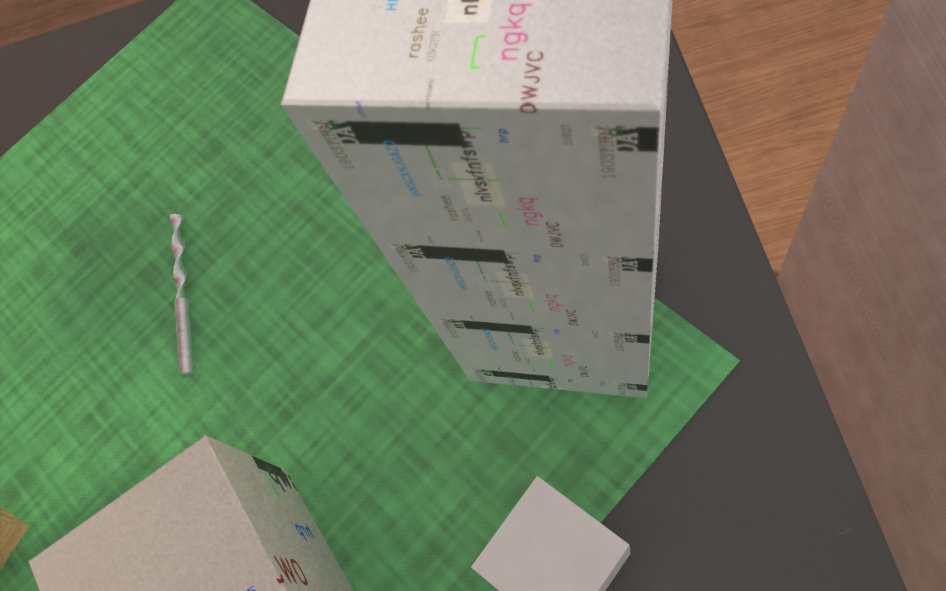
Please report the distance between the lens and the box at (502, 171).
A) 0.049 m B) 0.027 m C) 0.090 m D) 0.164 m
D
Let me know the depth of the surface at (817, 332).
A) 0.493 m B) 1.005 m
B
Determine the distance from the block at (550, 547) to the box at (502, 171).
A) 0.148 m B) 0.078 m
A
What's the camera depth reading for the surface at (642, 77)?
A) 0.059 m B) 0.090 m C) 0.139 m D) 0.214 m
C
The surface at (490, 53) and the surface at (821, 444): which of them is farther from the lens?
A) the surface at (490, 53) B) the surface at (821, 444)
B
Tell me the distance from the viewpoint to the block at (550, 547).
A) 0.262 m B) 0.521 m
A
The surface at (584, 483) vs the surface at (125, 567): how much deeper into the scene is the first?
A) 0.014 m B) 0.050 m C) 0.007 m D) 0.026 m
B
